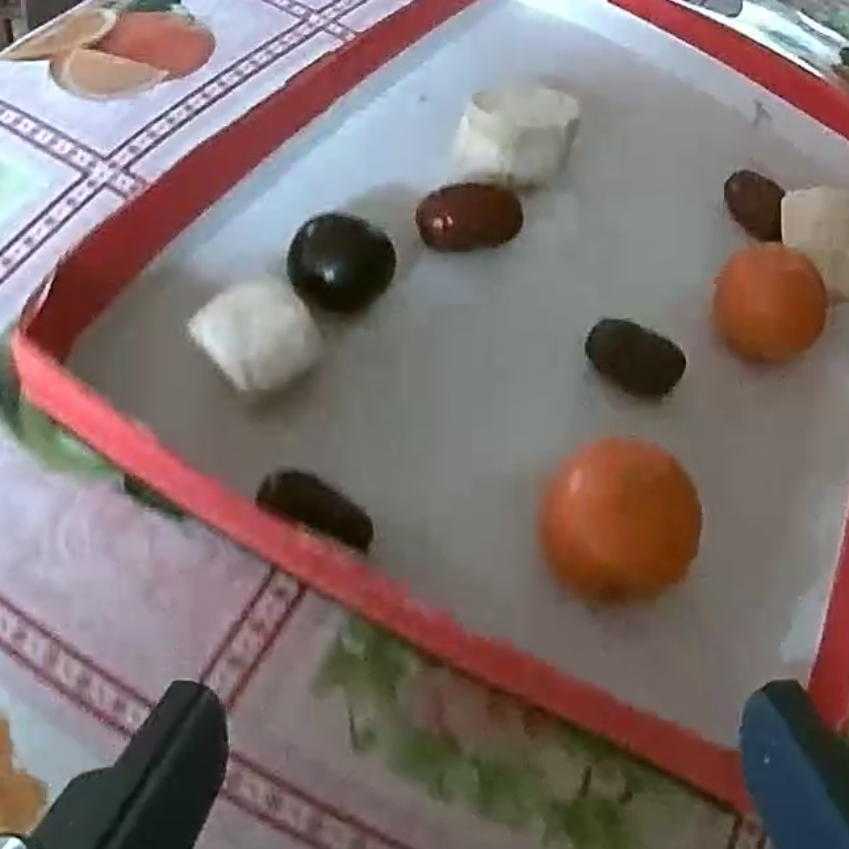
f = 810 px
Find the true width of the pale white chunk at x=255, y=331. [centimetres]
2.4 centimetres

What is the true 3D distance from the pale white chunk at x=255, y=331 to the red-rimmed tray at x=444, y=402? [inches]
2.0 inches

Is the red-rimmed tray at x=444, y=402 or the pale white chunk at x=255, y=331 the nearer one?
the pale white chunk

